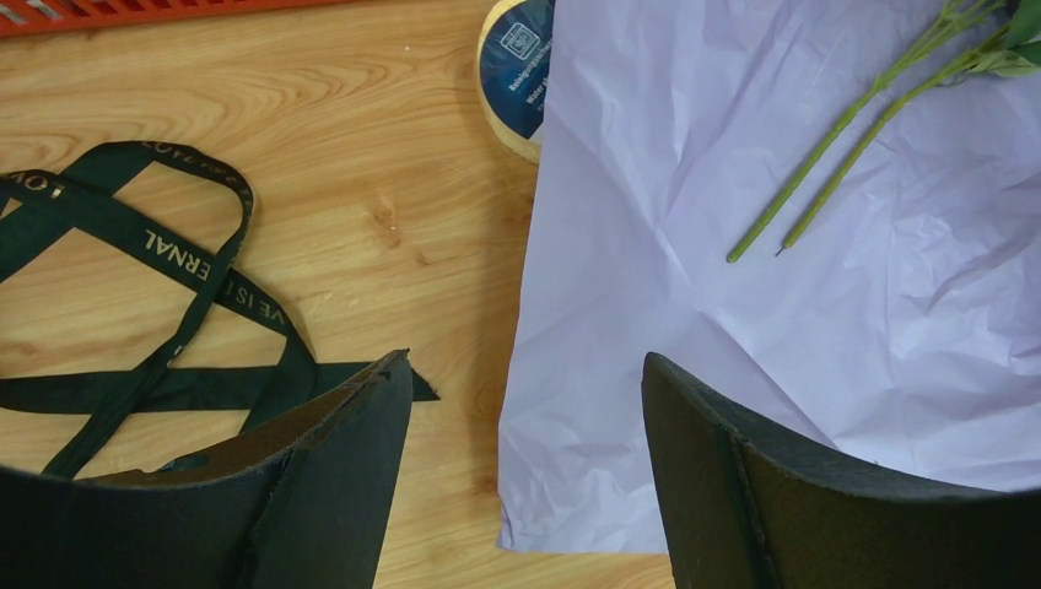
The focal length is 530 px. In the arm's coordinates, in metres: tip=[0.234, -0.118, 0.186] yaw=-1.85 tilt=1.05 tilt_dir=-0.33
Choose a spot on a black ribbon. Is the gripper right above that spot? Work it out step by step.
Black ribbon: pixel (66, 199)
Going straight down, the gripper lands at: (496, 372)
Error right in the picture ≈ -0.246 m
Error up in the picture ≈ 0.092 m
Picture right, in the arm's axes = (cos(yaw), sin(yaw)) = (cos(-1.85), sin(-1.85)) = (-0.276, -0.961)
Picture up, in the arm's axes = (-sin(yaw), cos(yaw)) = (0.961, -0.276)
Move = error right × picture right + error up × picture up = -0.246 × (-0.276, -0.961) + 0.092 × (0.961, -0.276) = (0.156, 0.211) m
New position = tip + move = (0.234, -0.118) + (0.156, 0.211) = (0.390, 0.093) m
Length of the move = √(0.156² + 0.211²) = 0.262 m
Lined up (within 0.02 m)? 0.262 ≥ 0.02, so no
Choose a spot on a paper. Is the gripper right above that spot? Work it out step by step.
Paper: pixel (866, 334)
Going straight down, the gripper lands at: (496, 372)
Error right in the picture ≈ 0.248 m
Error up in the picture ≈ 0.030 m
Picture right, in the arm's axes = (cos(yaw), sin(yaw)) = (cos(-1.85), sin(-1.85)) = (-0.276, -0.961)
Picture up, in the arm's axes = (-sin(yaw), cos(yaw)) = (0.961, -0.276)
Move = error right × picture right + error up × picture up = 0.248 × (-0.276, -0.961) + 0.030 × (0.961, -0.276) = (-0.040, -0.247) m
New position = tip + move = (0.234, -0.118) + (-0.040, -0.247) = (0.194, -0.365) m
Length of the move = √((-0.040)² + (-0.247)²) = 0.250 m
Lined up (within 0.02 m)? 0.250 ≥ 0.02, so no
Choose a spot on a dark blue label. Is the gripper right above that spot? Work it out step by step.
Dark blue label: pixel (518, 43)
Going straight down, the gripper lands at: (496, 372)
Error right in the picture ≈ 0.006 m
Error up in the picture ≈ 0.189 m
Picture right, in the arm's axes = (cos(yaw), sin(yaw)) = (cos(-1.85), sin(-1.85)) = (-0.276, -0.961)
Picture up, in the arm's axes = (-sin(yaw), cos(yaw)) = (0.961, -0.276)
Move = error right × picture right + error up × picture up = 0.006 × (-0.276, -0.961) + 0.189 × (0.961, -0.276) = (0.180, -0.058) m
New position = tip + move = (0.234, -0.118) + (0.180, -0.058) = (0.414, -0.176) m
Length of the move = √(0.180² + (-0.058)²) = 0.189 m
Lined up (within 0.02 m)? 0.189 ≥ 0.02, so no
